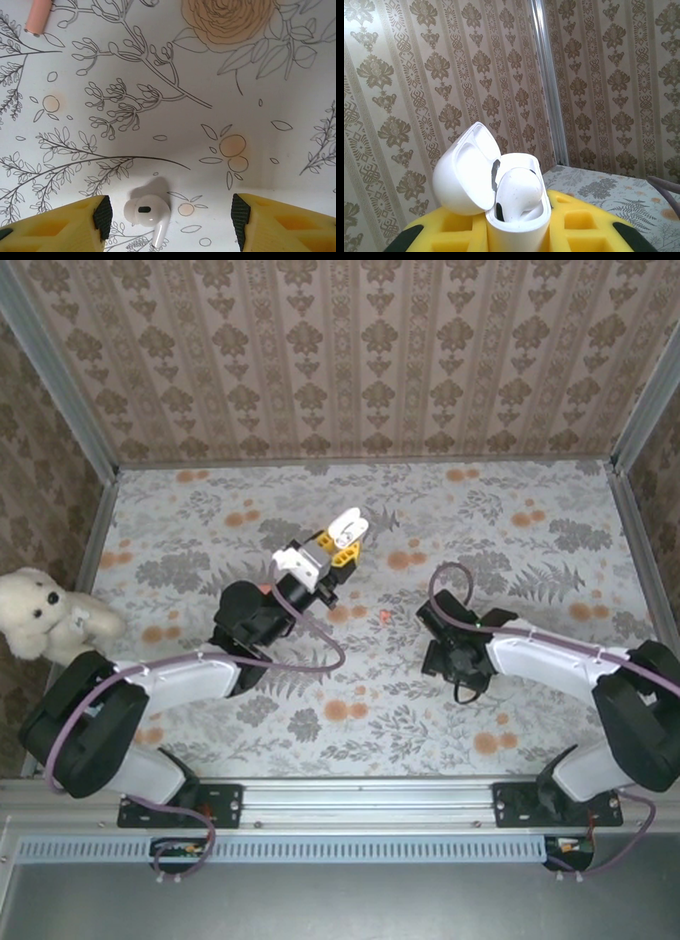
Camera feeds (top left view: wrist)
Estimate the true distance between the pinkish-red stub seen at <38, 15> and point <95, 152>.
A) 3.2 cm B) 6.9 cm
B) 6.9 cm
How far from the camera would you say the pinkish-red stub seen at <38, 15> is?
A) 9.1 cm B) 16.8 cm
A) 9.1 cm
Tell me the distance from the camera to point <31, 173>.
A) 11.4 cm B) 20.2 cm
A) 11.4 cm
